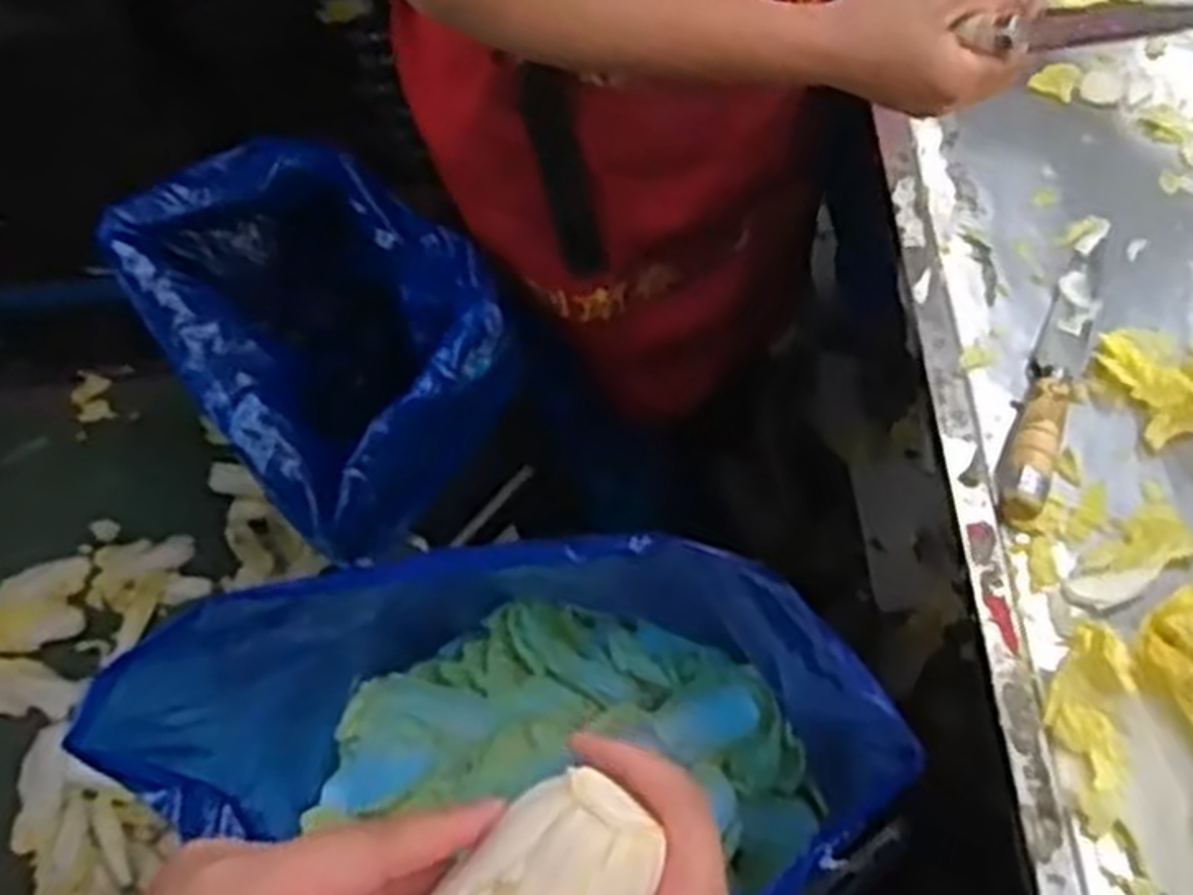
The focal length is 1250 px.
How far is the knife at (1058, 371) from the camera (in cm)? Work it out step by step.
Opposite edges: (1101, 220), (1010, 522)
Physical size parallel to the image plane ≈ 18.4 cm
Apparent size = √((1101 - 1010)² + (522 - 220)²) = 315 px
Distance = focal length × physical size / apparent size = 1250 × 18.4 / 315 = 73.0 cm
